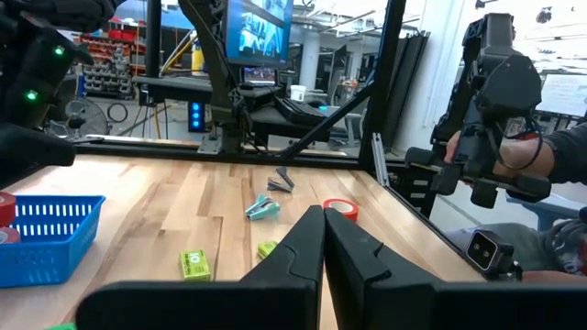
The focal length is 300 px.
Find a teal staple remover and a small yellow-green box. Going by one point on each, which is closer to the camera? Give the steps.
Teal staple remover: pixel (266, 207), depth ≈ 51.9 cm
Small yellow-green box: pixel (193, 258), depth ≈ 36.3 cm
Compare the depths: 36.3 < 51.9
Closer to the camera: small yellow-green box
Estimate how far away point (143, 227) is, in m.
0.437
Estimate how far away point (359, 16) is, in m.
3.767
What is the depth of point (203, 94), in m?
0.954
